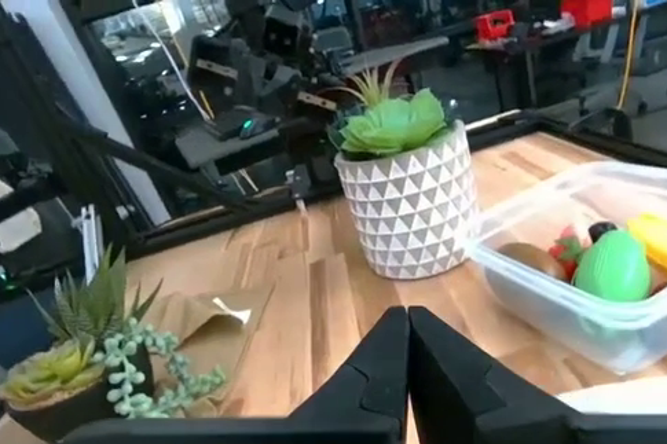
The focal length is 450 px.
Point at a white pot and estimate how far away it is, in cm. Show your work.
Pixel: (410, 190)
Edges: (355, 223), (475, 190)
Size in pixels = √((475 − 355)² + (223 − 190)²) = 124 px
True size ≈ 12.0 cm
Depth = focal length × true size / size in pixels = 450 × 12.0 / 124 = 43.5 cm
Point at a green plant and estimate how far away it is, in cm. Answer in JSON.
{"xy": [59, 371], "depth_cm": 32.0}
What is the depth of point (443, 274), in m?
0.434
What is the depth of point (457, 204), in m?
0.415
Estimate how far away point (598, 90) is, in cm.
356.2
